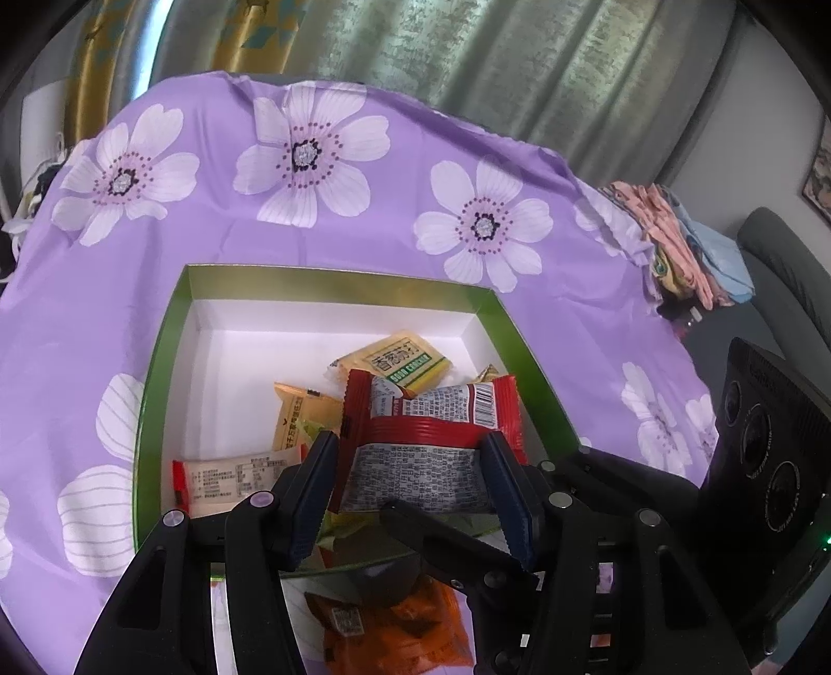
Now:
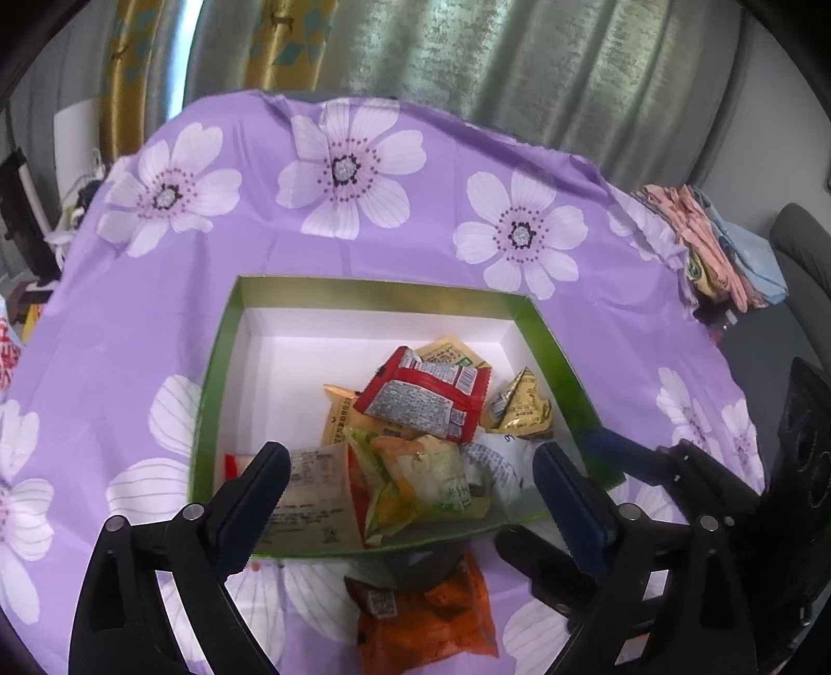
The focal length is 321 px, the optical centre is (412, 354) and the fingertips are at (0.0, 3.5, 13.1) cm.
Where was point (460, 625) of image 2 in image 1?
[432, 640]
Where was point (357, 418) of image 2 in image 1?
[310, 420]
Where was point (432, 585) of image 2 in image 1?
[398, 599]
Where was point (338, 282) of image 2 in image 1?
[293, 272]
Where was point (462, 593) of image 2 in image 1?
[430, 606]
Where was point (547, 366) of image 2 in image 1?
[512, 363]
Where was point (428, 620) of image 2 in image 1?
[398, 636]
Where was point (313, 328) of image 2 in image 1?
[265, 321]
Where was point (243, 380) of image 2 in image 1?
[191, 378]
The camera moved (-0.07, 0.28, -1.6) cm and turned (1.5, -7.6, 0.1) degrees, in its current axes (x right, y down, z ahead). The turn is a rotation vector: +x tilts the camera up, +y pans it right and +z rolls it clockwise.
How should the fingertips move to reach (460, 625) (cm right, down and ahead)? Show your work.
Match in image 1: (432, 640)
Lens distortion: too large to triangulate
Estimated depth ≈ 11.9 cm
Right of the camera ≈ 2.4 cm
Down from the camera ≈ 13.8 cm
Offset = (right, down, depth) - fingertips = (2.4, 13.8, 11.9) - (0.0, 3.5, 13.1) = (2.4, 10.3, -1.2) cm
If I closed now, would that point be between the fingertips? no
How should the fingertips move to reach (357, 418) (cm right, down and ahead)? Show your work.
Match in image 1: (310, 420)
Lens distortion: small
Without the rotation = (310, 420) rotated by (-1.5, 7.6, -0.1) degrees = (355, 427)
Shift in y = 427 - 418 = 9 px, too small to triangulate
Estimated depth ≈ 21.2 cm
Right of the camera = (x - centre x) × depth / focal length = (357 - 412) × 21.2 / 321 = -3.6 cm
Down from the camera = (y - centre y) × depth / focal length = (418 - 354) × 21.2 / 321 = 4.2 cm
Offset = (right, down, depth) - fingertips = (-3.6, 4.2, 21.2) - (0.0, 3.5, 13.1) = (-3.6, 0.7, 8.1) cm
If I closed now, would that point be between the fingertips? no
